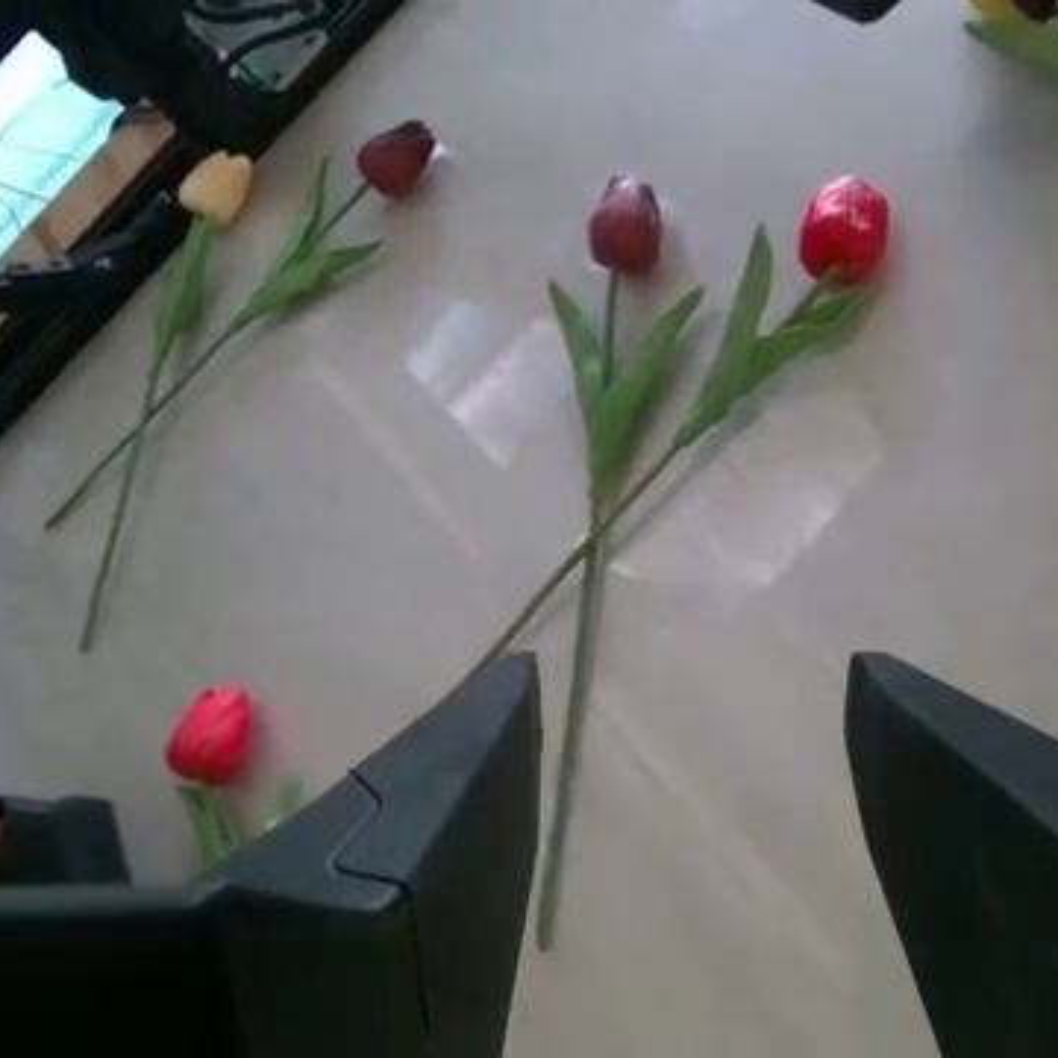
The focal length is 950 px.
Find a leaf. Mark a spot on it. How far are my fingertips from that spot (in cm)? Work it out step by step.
Where the fingertips would meet: at (716, 692), depth ≈ 10.9 cm
Leaf: at (636, 392), depth ≈ 42.0 cm
Forward = object depth - fingertip depth = 42.0 - 10.9 = 31.1 cm
Right of the fingertips ≈ -0.5 cm
Down from the fingertips ≈ -7.9 cm
Straight-line distance = sqrt(forward^2 + right^2 + down^2) = sqrt(31.1^2 + (-0.5)^2 + (-7.9)^2) = 32.1 cm
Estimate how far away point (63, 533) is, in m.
0.577
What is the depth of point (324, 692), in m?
0.445
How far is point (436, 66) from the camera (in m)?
0.585
